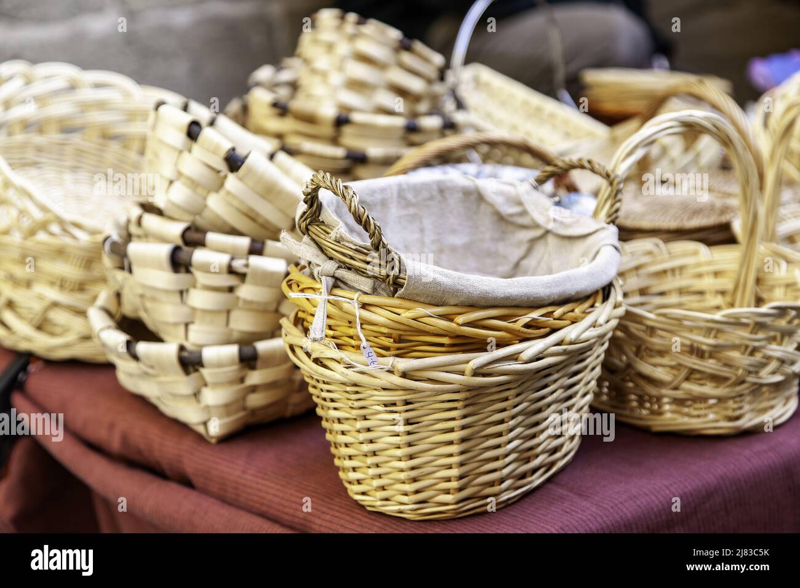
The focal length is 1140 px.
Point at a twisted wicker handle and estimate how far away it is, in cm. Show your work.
Pixel: (741, 170)
Edges: (661, 115), (754, 301)
Span in the image = sqrt((754 - 661)**2 + (301 - 115)**2) = 208 px
Real span ~ 23.7 cm
Depth = focal length * real span / span in the image = 1140 * 23.7 / 208 = 129.9 cm
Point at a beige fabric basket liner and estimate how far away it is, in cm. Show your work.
Pixel: (471, 242)
Edges: (284, 234), (618, 258)
Span in the image = sqrt((618 - 284)**2 + (258 - 234)**2) = 335 px
Real span ~ 37.6 cm
Depth = focal length * real span / span in the image = 1140 * 37.6 / 335 = 128.0 cm
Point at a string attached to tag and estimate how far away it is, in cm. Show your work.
Pixel: (320, 324)
Edges: (299, 292), (381, 370)
Span in the image = sqrt((381 - 299)**2 + (370 - 292)**2) = 113 px
Real span ~ 10.9 cm
Depth = focal length * real span / span in the image = 1140 * 10.9 / 113 = 110.0 cm
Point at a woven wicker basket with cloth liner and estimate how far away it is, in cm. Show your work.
Pixel: (442, 337)
Edges: (429, 516), (467, 180)
Span in the image = sqrt((467 - 429)**2 + (516 - 180)**2) = 338 px
Real span ~ 33.4 cm
Depth = focal length * real span / span in the image = 1140 * 33.4 / 338 = 112.7 cm
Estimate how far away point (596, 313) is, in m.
1.143
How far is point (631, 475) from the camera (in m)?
1.246
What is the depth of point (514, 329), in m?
1.090
